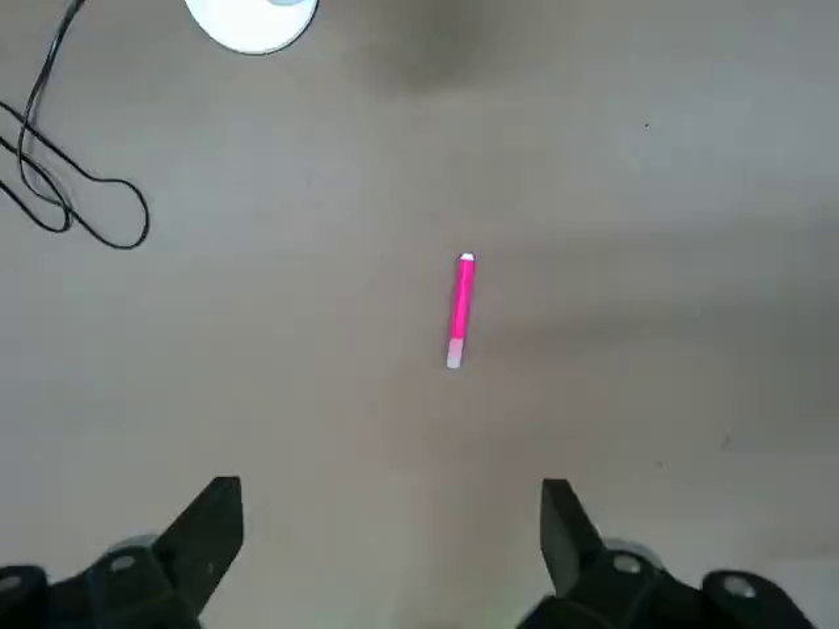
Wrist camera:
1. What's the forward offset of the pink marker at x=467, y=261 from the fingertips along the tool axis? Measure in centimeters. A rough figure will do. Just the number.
42
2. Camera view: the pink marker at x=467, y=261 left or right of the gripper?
right
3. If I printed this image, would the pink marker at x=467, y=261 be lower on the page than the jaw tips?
no
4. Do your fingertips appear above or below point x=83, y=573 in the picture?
above
